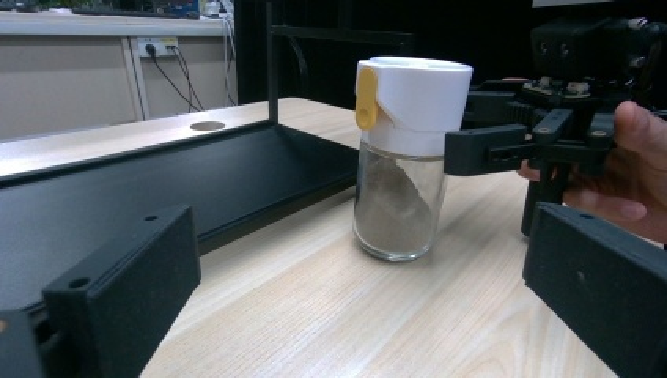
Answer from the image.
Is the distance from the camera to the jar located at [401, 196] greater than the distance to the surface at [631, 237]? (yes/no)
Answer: yes
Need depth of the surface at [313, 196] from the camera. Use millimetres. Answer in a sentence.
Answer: The range from the camera to the surface at [313, 196] is 292 mm.
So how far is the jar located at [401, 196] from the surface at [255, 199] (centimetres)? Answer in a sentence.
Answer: Between the jar located at [401, 196] and the surface at [255, 199], the distance is 13.0 cm.
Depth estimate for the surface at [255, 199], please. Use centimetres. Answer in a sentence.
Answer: The range from the camera to the surface at [255, 199] is 28.3 cm.
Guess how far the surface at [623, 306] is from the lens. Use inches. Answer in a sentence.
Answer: In this image, the depth of the surface at [623, 306] is roughly 2.6 in.
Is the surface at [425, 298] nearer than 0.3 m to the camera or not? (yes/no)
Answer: yes
